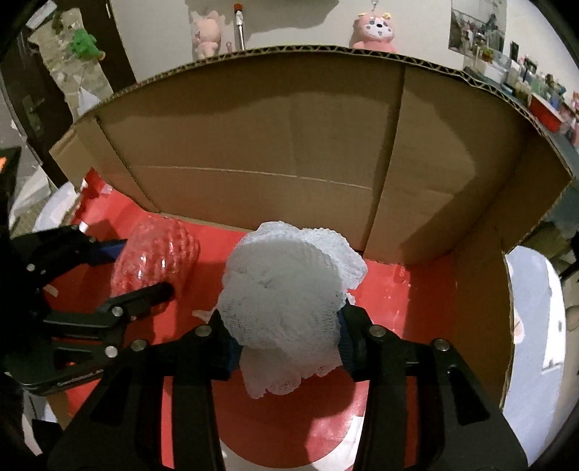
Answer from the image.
Is the cardboard box at (253, 144) at less than 2 inches from the camera? Yes or no?
Answer:
no
The point at (390, 342) and the point at (318, 100): distance? Answer in a sentence.
Answer:
They're about 3.8 inches apart.
nearer the camera? the point at (375, 310) or the point at (390, 342)
Answer in a sentence.
Answer:
Pretty sure it's the point at (390, 342).
Is the point at (221, 64) more than 2 inches from where the picture was taken? Yes or no?
Answer:
yes
Work out how far the point at (221, 64) is from the cardboard box at (253, 144). Answer in a sentence.
Answer:
The distance is about 1.8 inches.
What's the distance from my viewpoint to the point at (350, 280)? Answer in a sentence.
Answer:
I'd estimate 3.9 inches.
How far off is the point at (352, 141) from whoever took this picture? Tell me briefly.
Answer:
Close to 3.6 inches.
From the point at (375, 310), how far is the point at (350, 280)? Tell me briefly.
Answer:
Straight line: 2.4 inches.
